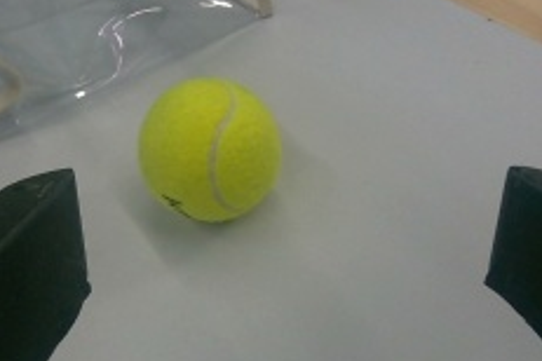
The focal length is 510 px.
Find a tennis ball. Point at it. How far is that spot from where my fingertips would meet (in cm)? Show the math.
Where the fingertips would meet: pixel (292, 235), depth ≈ 11.2 cm
Tennis ball: pixel (209, 139), depth ≈ 21.4 cm
Ahead = object depth - fingertip depth = 21.4 - 11.2 = 10.2 cm
Right of the fingertips ≈ -2.7 cm
Down from the fingertips ≈ -3.4 cm
Distance = √(ahead² + right² + down²) = √(10.2² + (-2.7)² + (-3.4)²) = 11.1 cm
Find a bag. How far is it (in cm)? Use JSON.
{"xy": [3, 17], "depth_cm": 38.5}
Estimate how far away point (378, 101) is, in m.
0.311
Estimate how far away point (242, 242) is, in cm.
24.6
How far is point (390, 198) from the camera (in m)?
0.262
